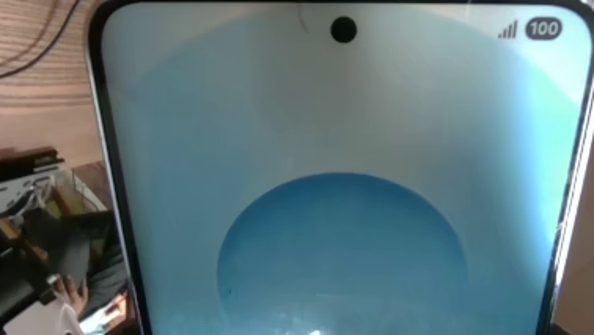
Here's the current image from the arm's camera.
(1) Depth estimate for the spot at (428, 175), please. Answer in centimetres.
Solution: 7.7
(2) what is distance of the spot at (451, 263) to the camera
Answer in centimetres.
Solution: 8.2
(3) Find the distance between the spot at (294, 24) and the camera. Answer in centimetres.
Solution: 7.1
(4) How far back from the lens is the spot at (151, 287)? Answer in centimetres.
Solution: 9.0
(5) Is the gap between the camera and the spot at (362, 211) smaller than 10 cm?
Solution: Yep.
